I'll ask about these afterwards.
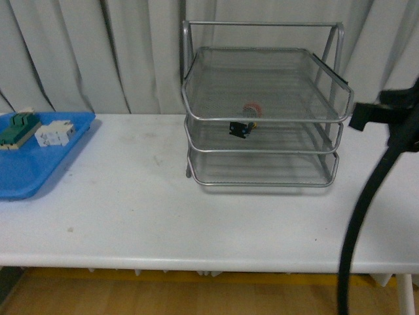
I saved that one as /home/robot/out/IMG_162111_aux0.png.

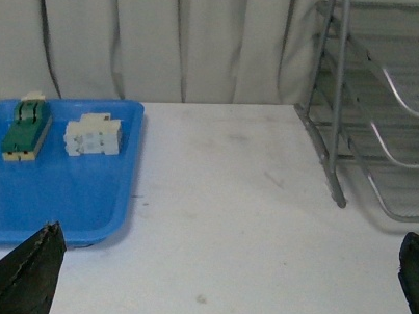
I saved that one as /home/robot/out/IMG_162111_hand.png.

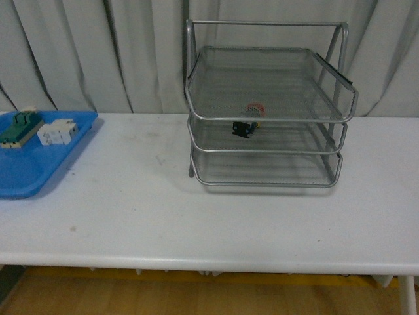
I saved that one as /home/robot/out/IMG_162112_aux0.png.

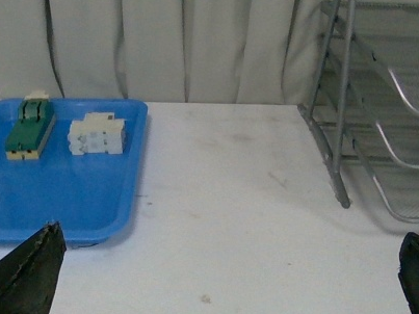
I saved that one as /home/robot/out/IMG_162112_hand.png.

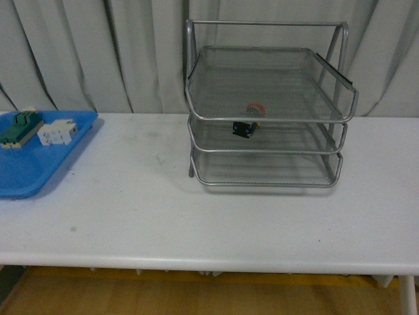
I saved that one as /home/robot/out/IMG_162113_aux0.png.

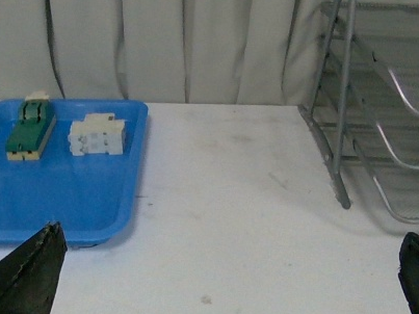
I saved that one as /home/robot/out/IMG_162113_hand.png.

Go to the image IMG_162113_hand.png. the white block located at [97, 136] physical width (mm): 78
